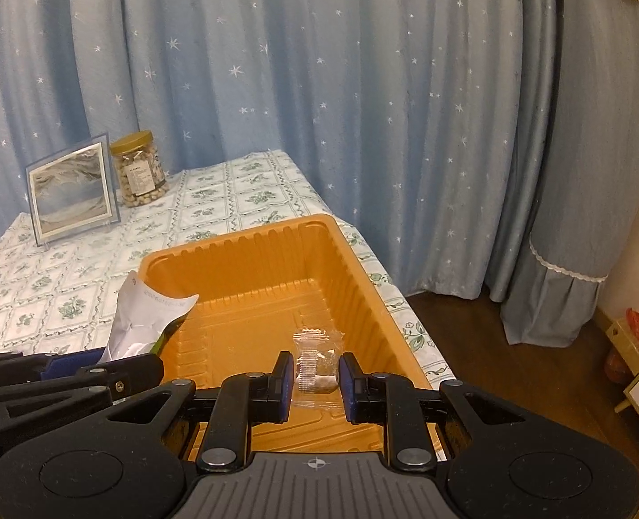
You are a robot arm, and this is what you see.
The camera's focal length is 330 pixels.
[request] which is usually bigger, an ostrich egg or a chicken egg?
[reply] an ostrich egg is much bigger than a chicken egg.
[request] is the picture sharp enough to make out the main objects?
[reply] yes, it's clear enough to make out the main objects, though it's a little soft.
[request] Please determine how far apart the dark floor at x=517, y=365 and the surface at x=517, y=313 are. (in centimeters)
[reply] 20.5
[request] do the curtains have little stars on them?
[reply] yes, there are small white stars scattered over the curtains.
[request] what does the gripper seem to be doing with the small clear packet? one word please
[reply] grasping
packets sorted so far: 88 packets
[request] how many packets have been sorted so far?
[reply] 88 packets
